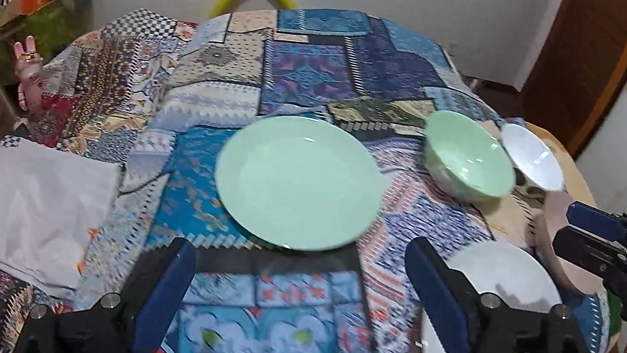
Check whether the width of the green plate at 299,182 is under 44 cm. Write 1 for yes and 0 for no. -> 1
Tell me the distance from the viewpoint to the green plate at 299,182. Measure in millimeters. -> About 328 mm.
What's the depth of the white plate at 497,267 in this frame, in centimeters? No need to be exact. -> Depth: 24 cm.
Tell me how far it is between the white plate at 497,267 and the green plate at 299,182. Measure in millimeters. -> The distance is about 246 mm.
